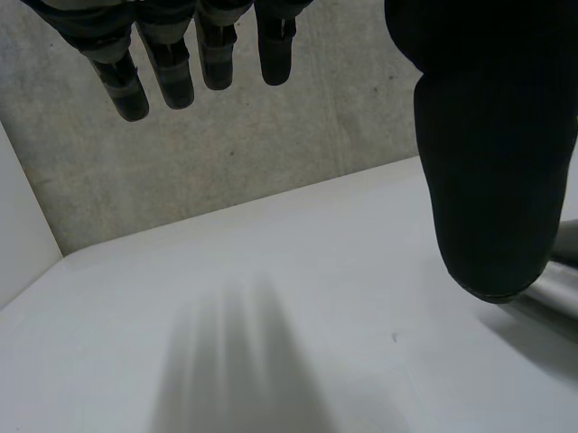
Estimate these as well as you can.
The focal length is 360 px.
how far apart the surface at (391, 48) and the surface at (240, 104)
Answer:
32 cm.
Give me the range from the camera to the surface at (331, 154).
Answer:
72 cm.
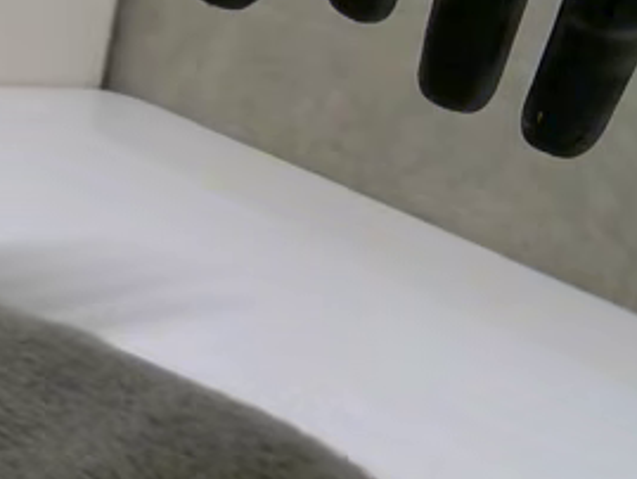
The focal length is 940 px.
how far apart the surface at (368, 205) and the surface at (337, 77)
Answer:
12 cm.
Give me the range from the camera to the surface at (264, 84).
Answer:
88 cm.
